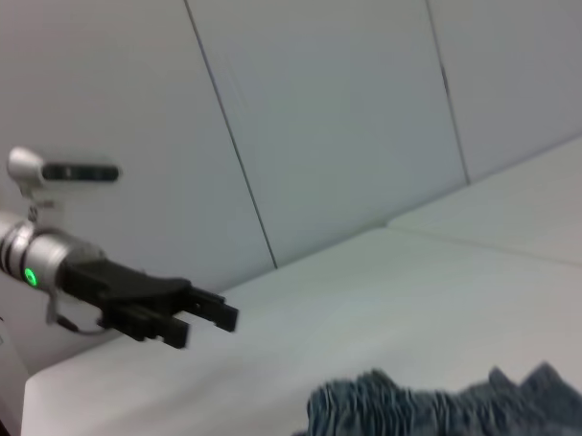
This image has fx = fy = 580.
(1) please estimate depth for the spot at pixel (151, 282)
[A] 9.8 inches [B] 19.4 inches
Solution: B
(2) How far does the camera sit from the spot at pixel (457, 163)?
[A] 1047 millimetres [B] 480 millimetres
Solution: A
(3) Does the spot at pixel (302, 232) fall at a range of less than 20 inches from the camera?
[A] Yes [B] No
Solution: B
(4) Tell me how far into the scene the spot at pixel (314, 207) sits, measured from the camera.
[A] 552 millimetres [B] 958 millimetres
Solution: B
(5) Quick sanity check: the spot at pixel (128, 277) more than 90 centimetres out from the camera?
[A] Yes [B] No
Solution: B
